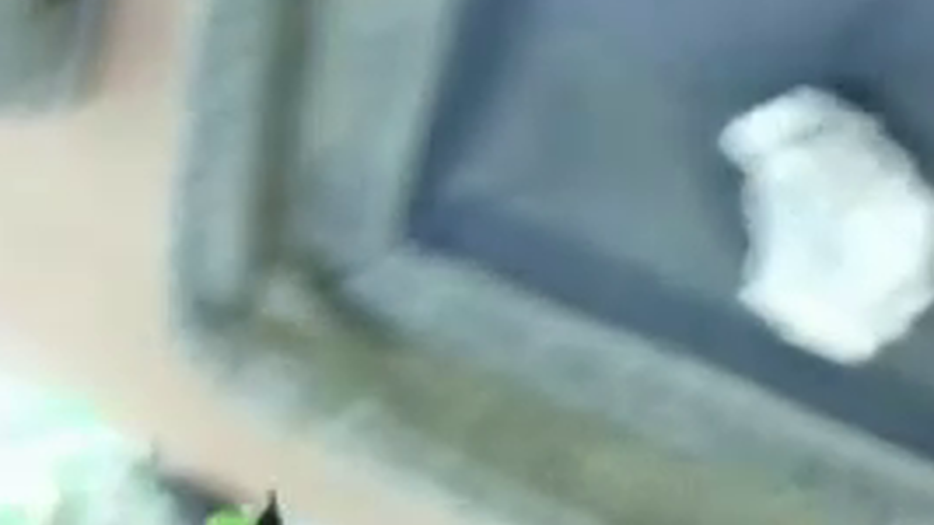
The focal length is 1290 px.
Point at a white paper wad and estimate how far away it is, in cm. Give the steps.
Position in the image: (841, 225)
Opposite edges: (724, 128), (917, 321)
Size in the image = √((917 - 724)² + (321 - 128)²) = 273 px
Physical size ≈ 7.3 cm
Distance = focal length · physical size / size in the image = 1290 · 7.3 / 273 = 34.5 cm
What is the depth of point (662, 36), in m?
0.342
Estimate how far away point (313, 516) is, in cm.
45.1
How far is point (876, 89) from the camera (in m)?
0.325
